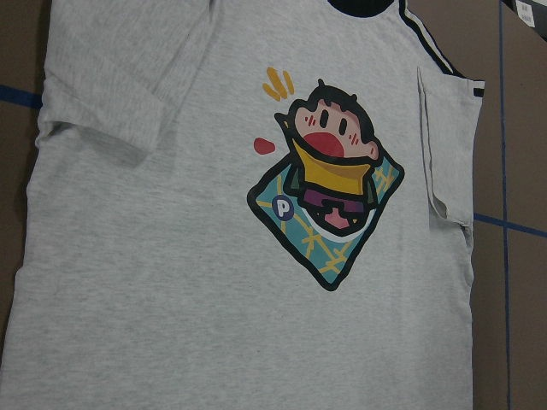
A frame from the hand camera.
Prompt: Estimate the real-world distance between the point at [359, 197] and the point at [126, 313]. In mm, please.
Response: 275

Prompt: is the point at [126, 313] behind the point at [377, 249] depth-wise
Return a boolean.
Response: false

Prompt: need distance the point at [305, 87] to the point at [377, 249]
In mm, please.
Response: 198

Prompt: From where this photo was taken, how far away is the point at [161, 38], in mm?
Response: 315

